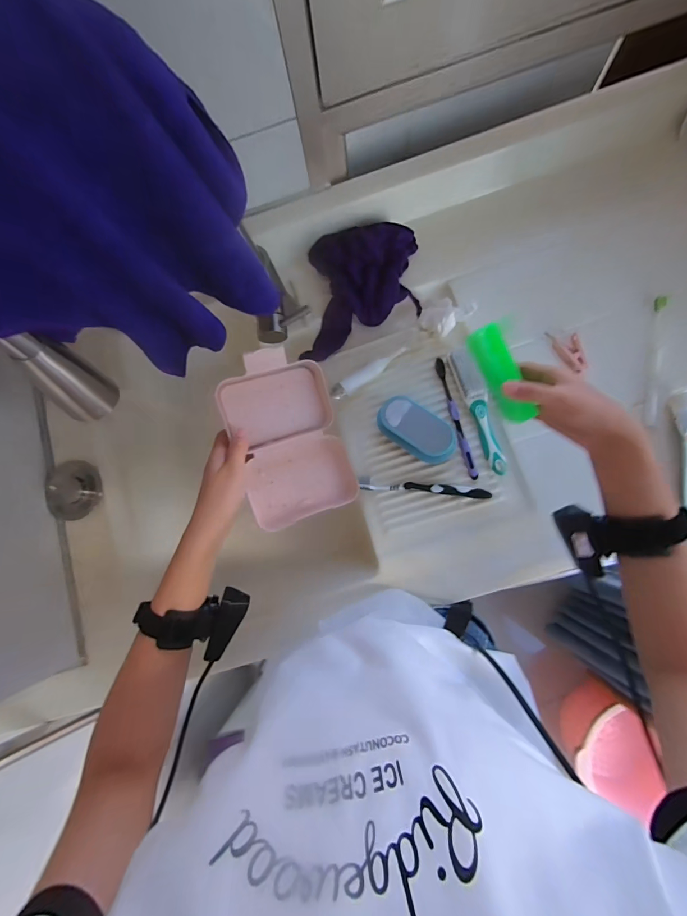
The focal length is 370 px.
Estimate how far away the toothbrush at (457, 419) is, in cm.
52.9
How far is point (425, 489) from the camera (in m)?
0.503
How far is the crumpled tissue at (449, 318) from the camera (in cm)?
54.2
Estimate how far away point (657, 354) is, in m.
0.493
